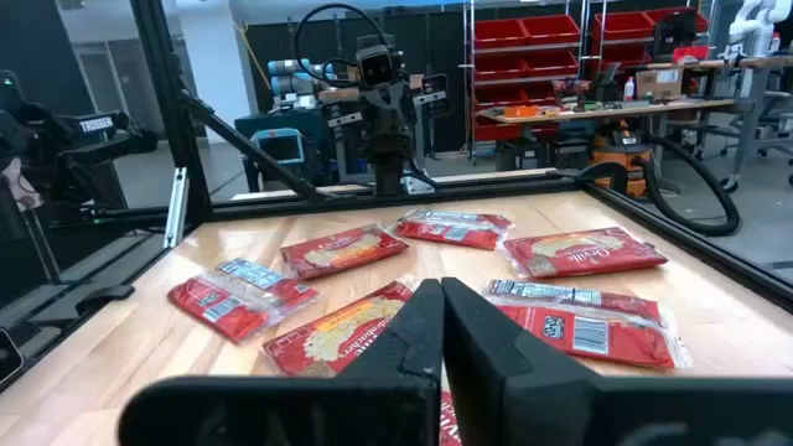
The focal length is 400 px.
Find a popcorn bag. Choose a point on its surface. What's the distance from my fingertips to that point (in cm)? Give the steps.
Where the fingertips would meet: at (437, 294), depth ~ 10.9 cm
Popcorn bag: at (596, 252), depth ~ 47.7 cm
Forward = object depth - fingertip depth = 47.7 - 10.9 = 36.8 cm
Right of the fingertips ~ 22.6 cm
Down from the fingertips ~ 1.3 cm
Total distance = sqrt(forward**2 + right**2 + down**2) = sqrt(36.8**2 + 22.6**2 + 1.3**2) = 43.2 cm
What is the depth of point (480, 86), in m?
3.686
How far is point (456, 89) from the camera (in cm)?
399.3
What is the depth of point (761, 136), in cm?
317.7
